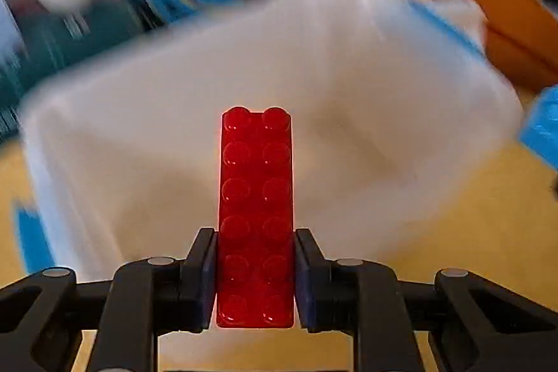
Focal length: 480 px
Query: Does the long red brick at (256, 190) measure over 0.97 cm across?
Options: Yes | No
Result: Yes
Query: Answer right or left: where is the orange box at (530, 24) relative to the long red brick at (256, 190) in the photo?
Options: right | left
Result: right
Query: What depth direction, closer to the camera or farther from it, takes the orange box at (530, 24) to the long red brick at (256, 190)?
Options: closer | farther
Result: closer
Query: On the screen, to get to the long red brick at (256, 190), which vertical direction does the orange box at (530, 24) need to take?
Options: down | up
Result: down
